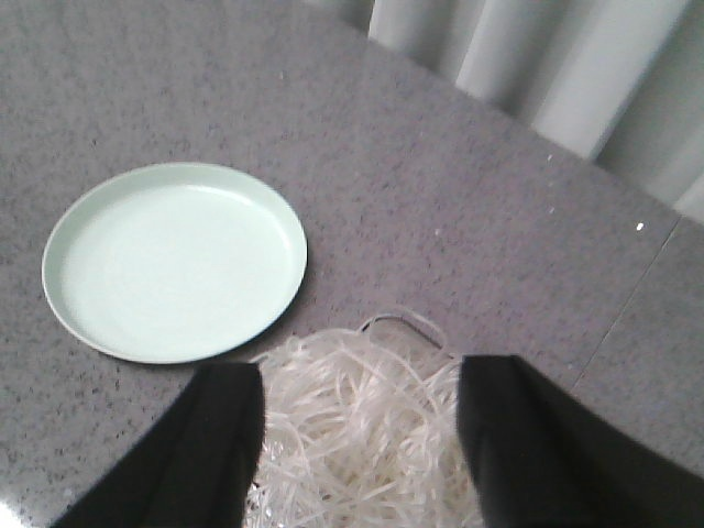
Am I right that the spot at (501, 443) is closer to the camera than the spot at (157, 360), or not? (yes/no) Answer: yes
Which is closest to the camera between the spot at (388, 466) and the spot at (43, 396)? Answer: spot at (388, 466)
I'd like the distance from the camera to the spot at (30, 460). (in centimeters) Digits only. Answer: 32.0
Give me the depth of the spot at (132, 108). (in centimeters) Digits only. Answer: 51.8
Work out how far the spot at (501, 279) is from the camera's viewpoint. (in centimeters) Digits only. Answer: 45.4
